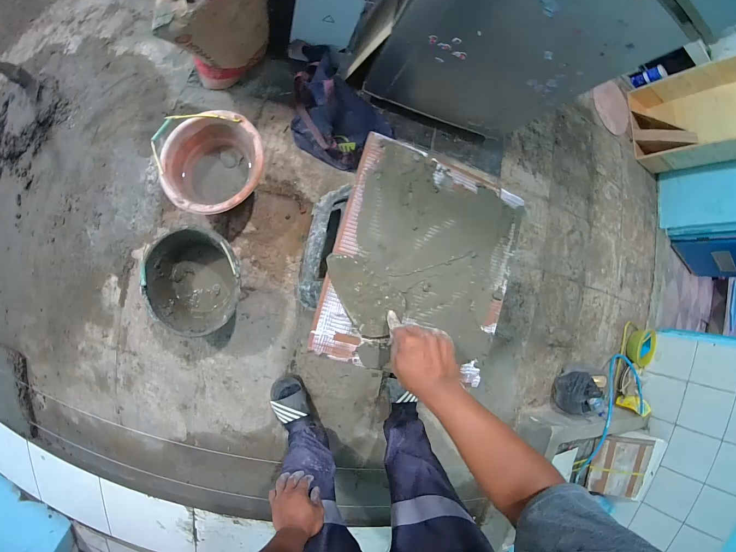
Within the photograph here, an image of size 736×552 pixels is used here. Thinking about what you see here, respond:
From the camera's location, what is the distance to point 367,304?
559mm

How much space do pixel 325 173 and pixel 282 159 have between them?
0.497 feet

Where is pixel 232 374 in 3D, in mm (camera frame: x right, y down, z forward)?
(-435, 315, 989)

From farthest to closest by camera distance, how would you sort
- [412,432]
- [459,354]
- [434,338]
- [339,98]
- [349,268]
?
[412,432]
[339,98]
[459,354]
[349,268]
[434,338]

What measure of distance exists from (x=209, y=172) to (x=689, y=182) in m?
2.48

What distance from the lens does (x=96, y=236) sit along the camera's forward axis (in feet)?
2.79

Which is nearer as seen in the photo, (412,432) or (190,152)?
(190,152)

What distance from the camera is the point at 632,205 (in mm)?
1525

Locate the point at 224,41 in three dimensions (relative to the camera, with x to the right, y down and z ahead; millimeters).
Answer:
(-393, -630, 688)

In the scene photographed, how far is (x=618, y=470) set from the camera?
1241mm

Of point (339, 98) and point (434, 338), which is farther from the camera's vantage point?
point (339, 98)

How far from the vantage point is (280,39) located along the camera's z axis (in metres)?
0.88

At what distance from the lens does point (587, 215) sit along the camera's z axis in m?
1.39

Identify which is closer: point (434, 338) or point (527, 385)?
point (434, 338)

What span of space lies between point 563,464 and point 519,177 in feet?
4.57

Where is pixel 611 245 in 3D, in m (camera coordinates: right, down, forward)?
(1.296, -0.159, 1.450)

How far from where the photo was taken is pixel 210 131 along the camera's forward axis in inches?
35.12

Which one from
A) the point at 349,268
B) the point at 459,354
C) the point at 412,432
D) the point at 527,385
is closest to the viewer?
the point at 349,268

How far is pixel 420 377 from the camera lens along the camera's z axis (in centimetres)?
46.0

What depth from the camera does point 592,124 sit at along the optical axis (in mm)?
1427

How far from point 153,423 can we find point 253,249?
71.3 cm

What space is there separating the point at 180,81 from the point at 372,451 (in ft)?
4.91

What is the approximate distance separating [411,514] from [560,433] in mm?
894
